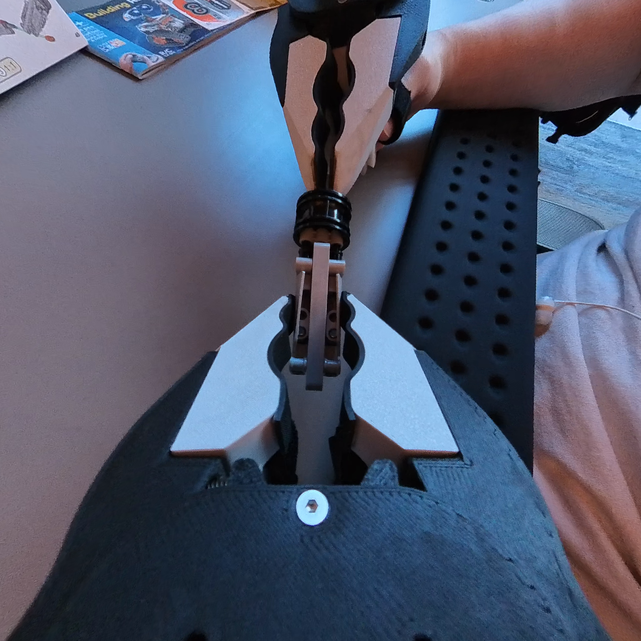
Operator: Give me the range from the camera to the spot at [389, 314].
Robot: Approximately 17.6 centimetres.
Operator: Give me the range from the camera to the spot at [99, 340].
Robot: Approximately 16.5 centimetres.
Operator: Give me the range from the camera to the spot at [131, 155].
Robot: Approximately 22.4 centimetres.
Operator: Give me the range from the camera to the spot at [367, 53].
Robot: Approximately 14.4 centimetres.
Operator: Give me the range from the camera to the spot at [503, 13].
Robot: Approximately 22.4 centimetres.
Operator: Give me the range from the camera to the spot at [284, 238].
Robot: Approximately 20.8 centimetres.
